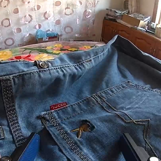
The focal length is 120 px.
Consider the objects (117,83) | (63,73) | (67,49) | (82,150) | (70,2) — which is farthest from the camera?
(70,2)

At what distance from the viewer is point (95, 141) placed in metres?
0.10

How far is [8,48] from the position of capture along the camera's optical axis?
1.54 meters

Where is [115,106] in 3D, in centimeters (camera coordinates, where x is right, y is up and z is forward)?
(3.8, -2.8, 13.1)

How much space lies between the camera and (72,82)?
15.5cm

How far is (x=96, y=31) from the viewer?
196.6 centimetres

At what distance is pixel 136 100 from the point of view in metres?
0.14

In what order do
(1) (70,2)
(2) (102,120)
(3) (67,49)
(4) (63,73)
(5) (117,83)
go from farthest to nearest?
(1) (70,2) > (3) (67,49) > (5) (117,83) > (4) (63,73) > (2) (102,120)

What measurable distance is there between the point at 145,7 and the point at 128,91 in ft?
6.54

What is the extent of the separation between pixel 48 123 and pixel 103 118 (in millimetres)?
55

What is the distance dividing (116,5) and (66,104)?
2.24 meters

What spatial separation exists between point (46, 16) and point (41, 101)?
1.78 m

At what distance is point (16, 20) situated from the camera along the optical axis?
139.7cm

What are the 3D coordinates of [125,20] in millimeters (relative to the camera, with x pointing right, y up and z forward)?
(619, 889, 1544)

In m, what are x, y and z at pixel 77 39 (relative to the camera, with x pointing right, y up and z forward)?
(-0.043, 0.658, 1.906)

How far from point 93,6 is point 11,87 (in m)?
1.99

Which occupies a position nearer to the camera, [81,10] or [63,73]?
[63,73]

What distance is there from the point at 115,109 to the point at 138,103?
0.105 feet

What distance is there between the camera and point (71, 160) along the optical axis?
87 mm

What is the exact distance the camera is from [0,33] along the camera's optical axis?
1376mm

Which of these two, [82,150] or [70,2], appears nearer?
[82,150]

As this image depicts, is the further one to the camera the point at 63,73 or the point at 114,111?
the point at 63,73

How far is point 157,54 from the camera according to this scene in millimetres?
1169
